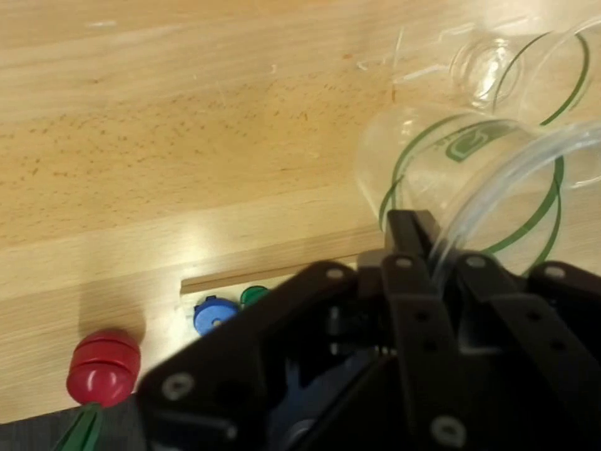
Q: What depth would a depth sensor at the camera report for point <201, 415>?
A: approx. 0.077 metres
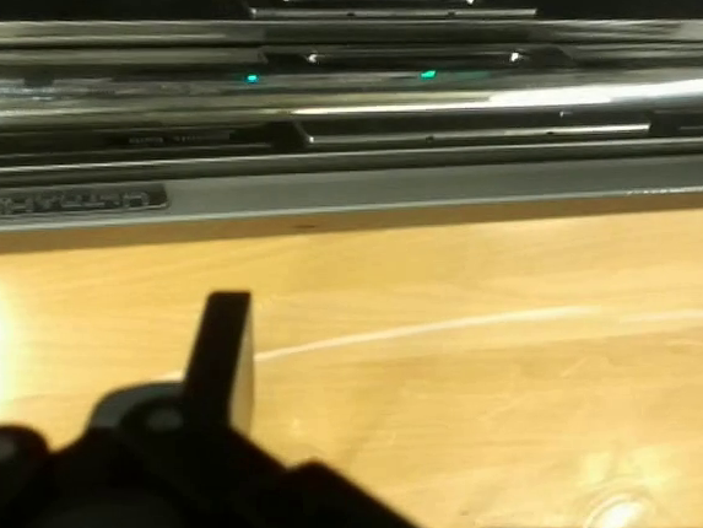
Q: What depth would a depth sensor at the camera report for point <322, 108>?
A: approx. 0.406 metres
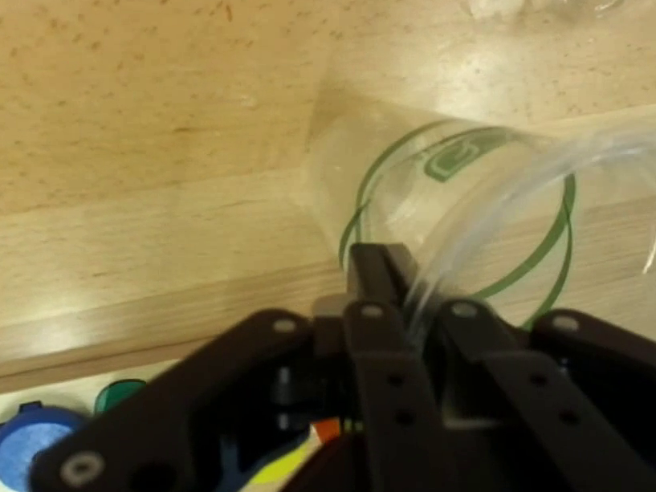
Q: What depth would a depth sensor at the camera report for point <355, 372>?
A: approx. 0.098 metres
